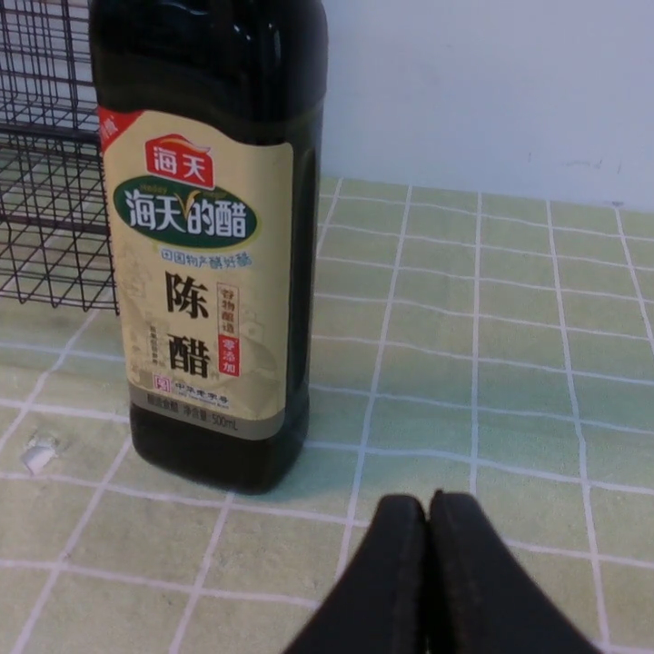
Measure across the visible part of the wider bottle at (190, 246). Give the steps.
True size ≈ 6.9 cm
Opposite edges: (111, 246), (314, 246)
Size in the image = 314 - 111 = 203 px
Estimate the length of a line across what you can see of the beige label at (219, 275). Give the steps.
True size ≈ 6.3 cm
Opposite edges: (115, 274), (290, 277)
Size in the image = √((290 - 115)² + (277 - 274)²) = 175 px
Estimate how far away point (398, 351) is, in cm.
43.0
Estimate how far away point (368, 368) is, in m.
0.415
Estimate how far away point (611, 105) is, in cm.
55.3
